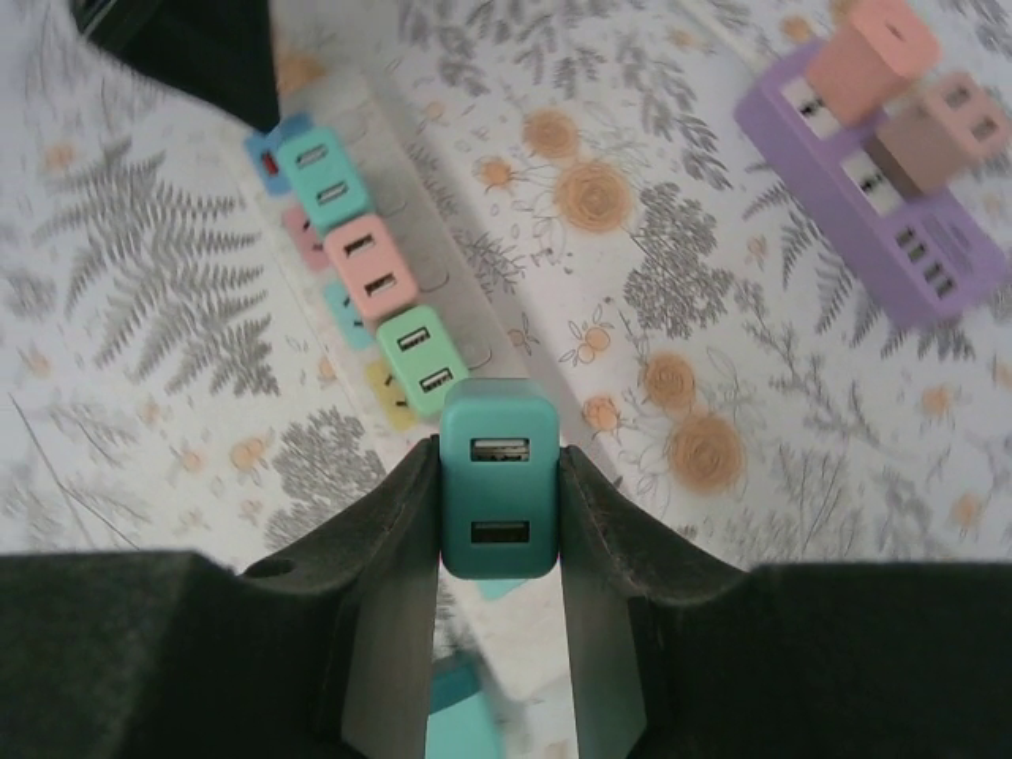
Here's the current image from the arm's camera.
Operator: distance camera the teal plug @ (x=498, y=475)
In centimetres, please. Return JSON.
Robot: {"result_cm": 13.1}
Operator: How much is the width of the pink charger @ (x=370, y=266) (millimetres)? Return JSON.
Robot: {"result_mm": 25}
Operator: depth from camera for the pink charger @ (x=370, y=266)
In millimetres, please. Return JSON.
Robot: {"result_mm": 242}
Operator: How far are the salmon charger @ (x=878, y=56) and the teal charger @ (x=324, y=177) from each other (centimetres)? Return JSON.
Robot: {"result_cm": 25.1}
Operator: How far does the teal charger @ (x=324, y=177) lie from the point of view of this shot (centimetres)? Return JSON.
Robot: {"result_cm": 24.6}
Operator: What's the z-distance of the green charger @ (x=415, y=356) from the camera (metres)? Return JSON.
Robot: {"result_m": 0.237}
